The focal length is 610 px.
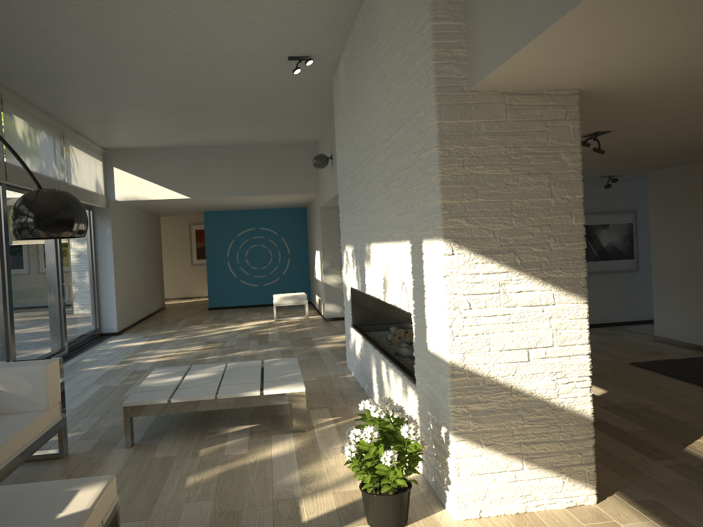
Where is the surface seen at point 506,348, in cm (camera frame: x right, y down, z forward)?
(71, 43, 279)

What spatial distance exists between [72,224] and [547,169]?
6.76ft

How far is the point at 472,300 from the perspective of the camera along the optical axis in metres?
2.77

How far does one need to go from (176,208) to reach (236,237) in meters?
1.79

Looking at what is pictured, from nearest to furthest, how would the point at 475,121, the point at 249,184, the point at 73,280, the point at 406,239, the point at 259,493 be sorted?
the point at 475,121
the point at 259,493
the point at 406,239
the point at 73,280
the point at 249,184

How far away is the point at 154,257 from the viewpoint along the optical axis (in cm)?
1363

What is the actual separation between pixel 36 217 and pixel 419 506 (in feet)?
7.02

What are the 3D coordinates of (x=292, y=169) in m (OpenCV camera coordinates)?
(-1.01, -1.47, 10.33)

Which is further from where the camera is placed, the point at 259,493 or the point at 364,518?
the point at 259,493

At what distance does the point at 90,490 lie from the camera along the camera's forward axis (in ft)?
7.82

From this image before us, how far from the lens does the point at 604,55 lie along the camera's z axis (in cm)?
232

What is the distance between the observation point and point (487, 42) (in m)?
2.50

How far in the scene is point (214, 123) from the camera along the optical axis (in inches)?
329

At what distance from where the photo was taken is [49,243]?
7653mm

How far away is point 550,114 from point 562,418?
1.42 metres

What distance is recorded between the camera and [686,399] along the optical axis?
457cm

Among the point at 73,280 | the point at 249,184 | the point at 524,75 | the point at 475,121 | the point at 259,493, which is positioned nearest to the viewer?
the point at 524,75

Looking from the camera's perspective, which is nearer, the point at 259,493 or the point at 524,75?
the point at 524,75

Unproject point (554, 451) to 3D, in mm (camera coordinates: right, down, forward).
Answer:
(949, 915, 2847)

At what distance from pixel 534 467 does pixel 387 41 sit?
2505 millimetres

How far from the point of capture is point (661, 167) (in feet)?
21.5

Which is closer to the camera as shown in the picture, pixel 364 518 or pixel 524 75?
pixel 524 75

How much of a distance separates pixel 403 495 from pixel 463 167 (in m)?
1.49
